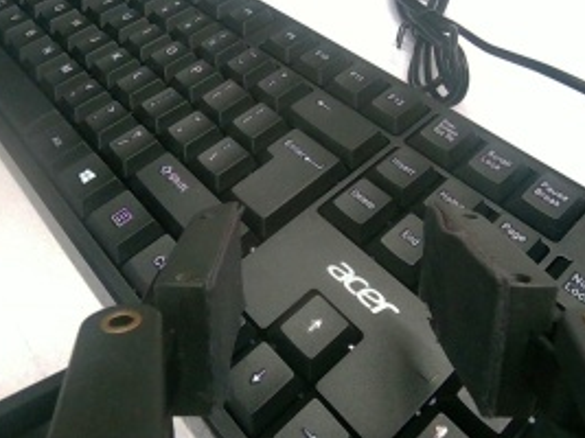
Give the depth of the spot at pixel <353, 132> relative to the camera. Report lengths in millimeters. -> ~161 millimeters.
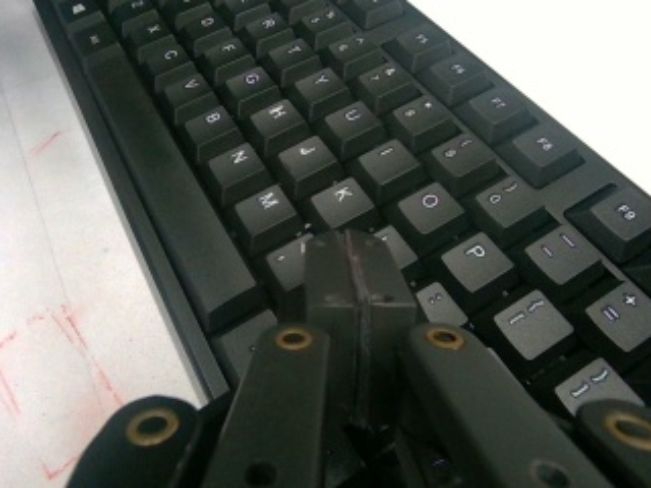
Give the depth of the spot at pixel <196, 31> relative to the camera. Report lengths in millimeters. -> ~162 millimeters.
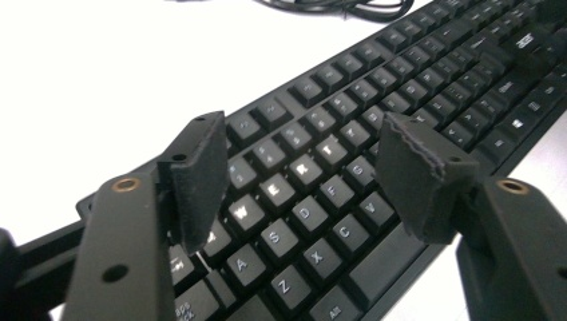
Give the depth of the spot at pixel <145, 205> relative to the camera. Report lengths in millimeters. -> ~68 millimeters.
